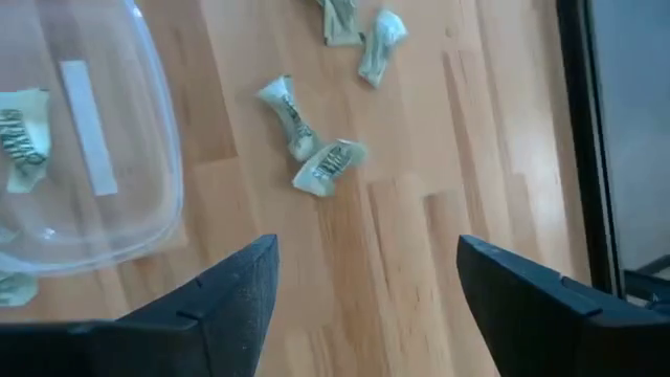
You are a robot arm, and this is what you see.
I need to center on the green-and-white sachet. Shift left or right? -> left
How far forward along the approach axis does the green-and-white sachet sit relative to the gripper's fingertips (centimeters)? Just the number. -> 8.5
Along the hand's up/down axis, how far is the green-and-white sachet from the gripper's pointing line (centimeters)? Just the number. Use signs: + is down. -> -1.9
